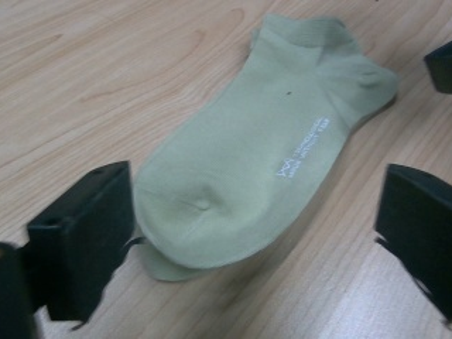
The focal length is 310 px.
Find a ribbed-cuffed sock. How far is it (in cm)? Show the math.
Location: (246, 161)
Edge pixels: (200, 110), (309, 200)
Apparent size = √((309 − 200)² + (200 − 110)²) = 141 px
Actual size ≈ 7.9 cm
Depth = focal length × actual size ÷ apparent size = 310 × 7.9 ÷ 141 = 17.4 cm
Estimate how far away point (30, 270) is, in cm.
6.2
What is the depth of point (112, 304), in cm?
12.7
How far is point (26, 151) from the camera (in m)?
0.159
